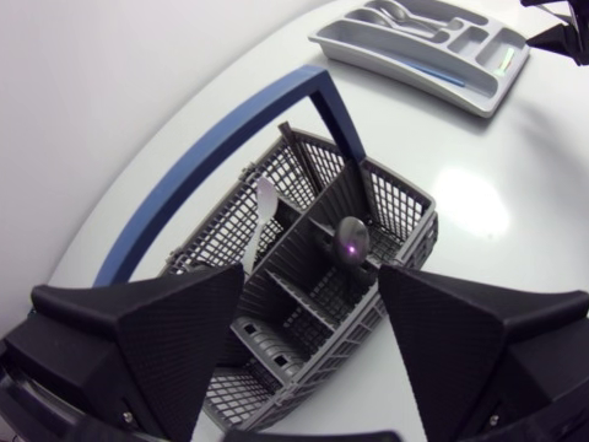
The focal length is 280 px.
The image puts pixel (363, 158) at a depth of 201 mm.
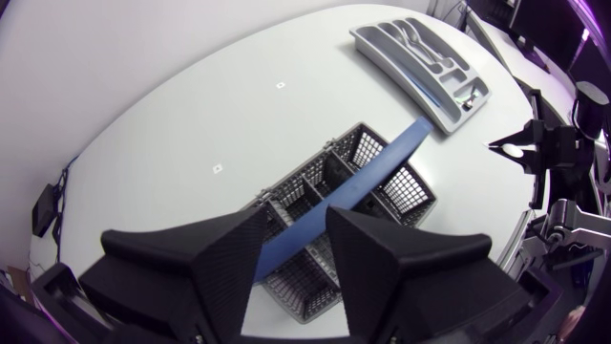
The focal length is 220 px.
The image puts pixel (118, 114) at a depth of 511 mm.
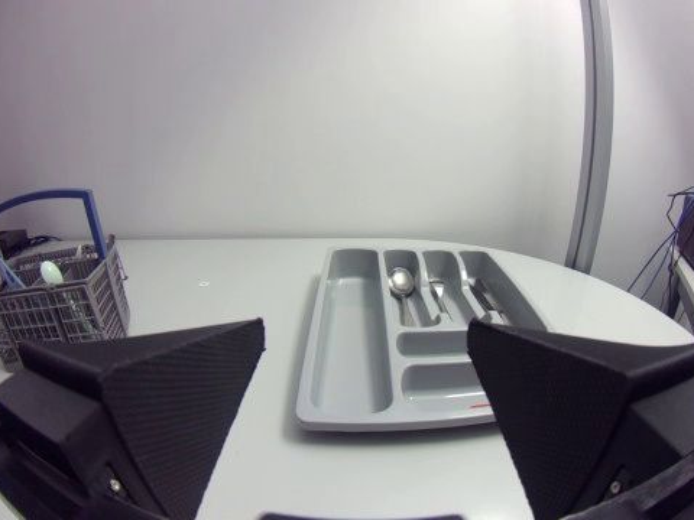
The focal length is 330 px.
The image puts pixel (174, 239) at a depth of 812 mm.
